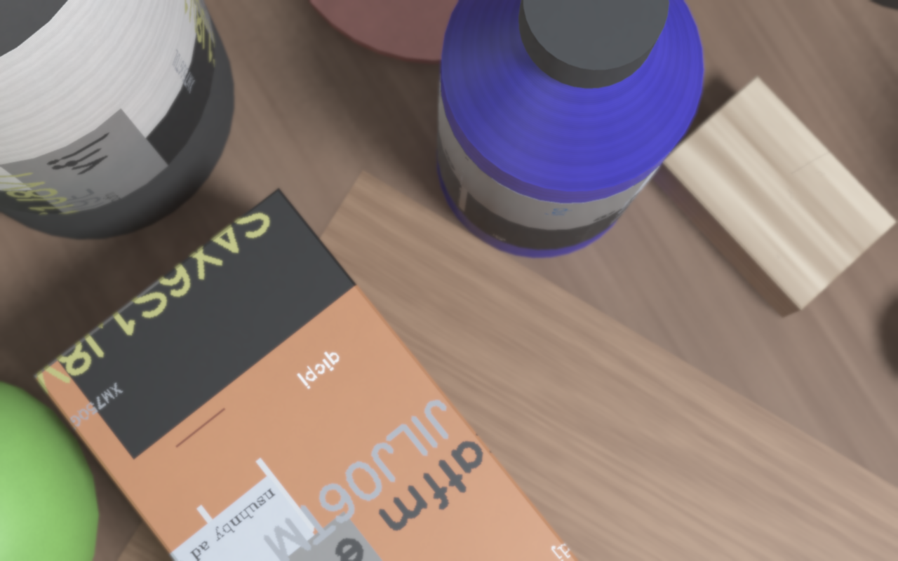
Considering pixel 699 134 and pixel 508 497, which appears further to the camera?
pixel 699 134

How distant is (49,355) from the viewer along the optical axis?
0.389m

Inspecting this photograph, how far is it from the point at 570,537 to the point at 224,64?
173 millimetres

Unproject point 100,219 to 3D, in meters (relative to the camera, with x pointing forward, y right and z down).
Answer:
(0.370, -0.099, -0.017)

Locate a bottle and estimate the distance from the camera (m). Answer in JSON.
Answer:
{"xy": [560, 114], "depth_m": 0.286}

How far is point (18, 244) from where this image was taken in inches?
15.50

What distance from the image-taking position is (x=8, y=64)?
0.247 m

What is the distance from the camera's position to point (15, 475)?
0.321 meters

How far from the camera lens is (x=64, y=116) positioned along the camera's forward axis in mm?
284

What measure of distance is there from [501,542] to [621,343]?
9.4cm

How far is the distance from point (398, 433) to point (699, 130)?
13.2 cm

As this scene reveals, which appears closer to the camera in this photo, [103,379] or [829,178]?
[103,379]

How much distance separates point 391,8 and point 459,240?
76 millimetres

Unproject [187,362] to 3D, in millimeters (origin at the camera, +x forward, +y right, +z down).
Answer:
(325, -65, 20)

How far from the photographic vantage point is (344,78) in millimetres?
403

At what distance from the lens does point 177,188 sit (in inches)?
14.96

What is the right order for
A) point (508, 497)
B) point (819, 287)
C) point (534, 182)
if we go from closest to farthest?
point (534, 182), point (508, 497), point (819, 287)

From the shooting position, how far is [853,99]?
0.406m
